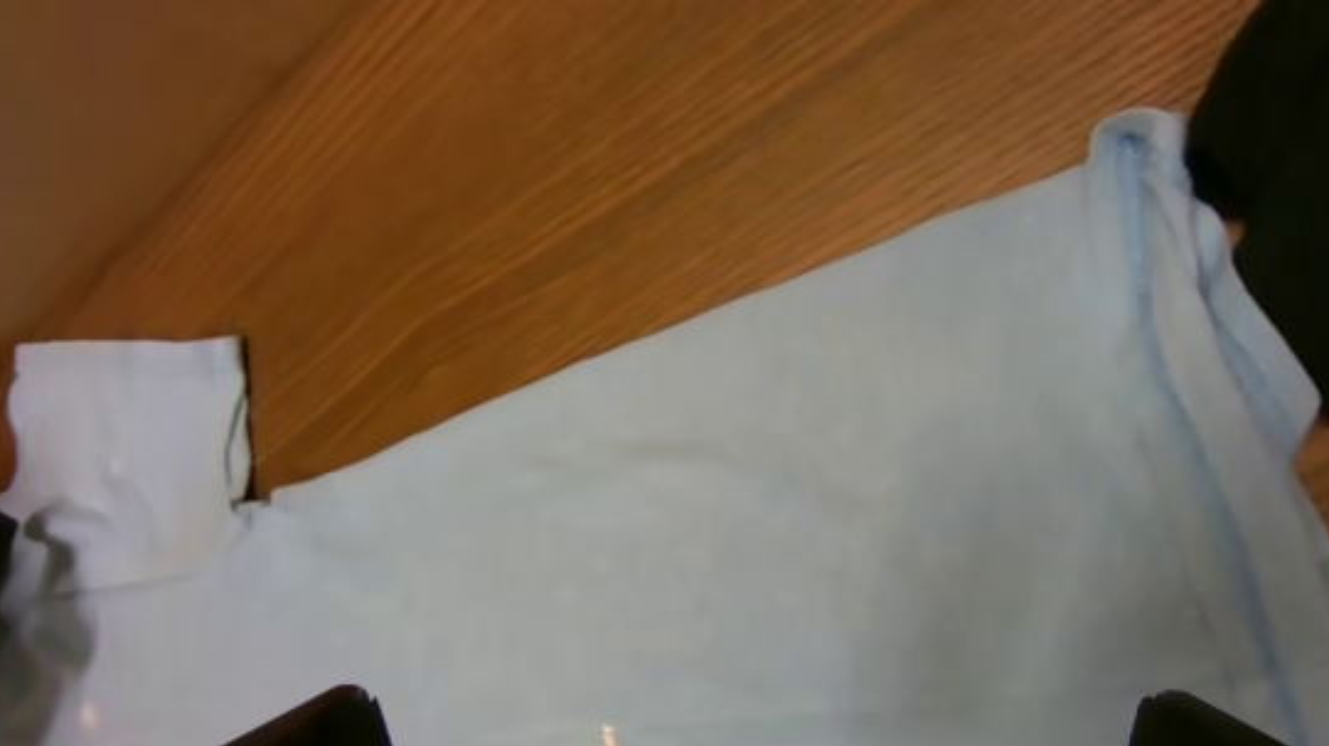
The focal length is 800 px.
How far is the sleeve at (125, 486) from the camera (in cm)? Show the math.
Actual size ≈ 12.6 cm
Edges: (121, 343), (128, 582)
Size in pixels = √((128 - 121)² + (582 - 343)²) = 239 px
Depth = focal length × actual size / size in pixels = 800 × 12.6 / 239 = 42.2 cm
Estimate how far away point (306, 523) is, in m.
0.361
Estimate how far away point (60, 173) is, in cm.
37.2
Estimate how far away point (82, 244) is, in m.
0.417
